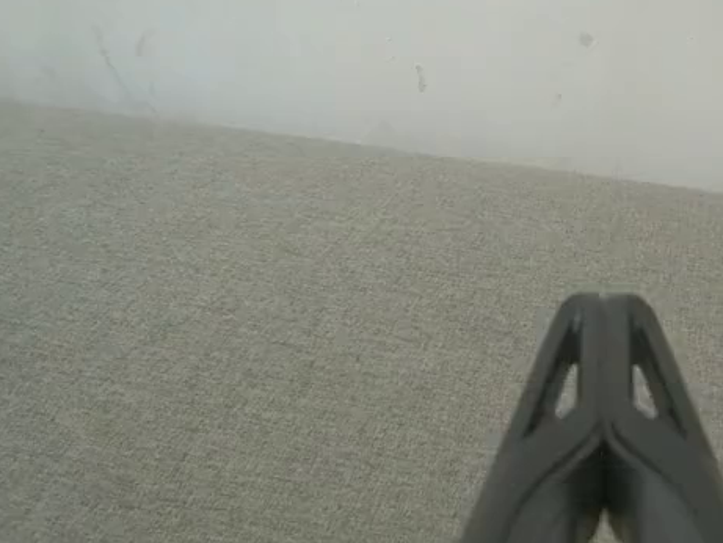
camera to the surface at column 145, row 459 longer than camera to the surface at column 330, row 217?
nope
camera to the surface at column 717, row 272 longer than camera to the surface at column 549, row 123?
nope
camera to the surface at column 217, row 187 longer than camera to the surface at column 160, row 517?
yep
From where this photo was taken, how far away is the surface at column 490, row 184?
0.441 meters
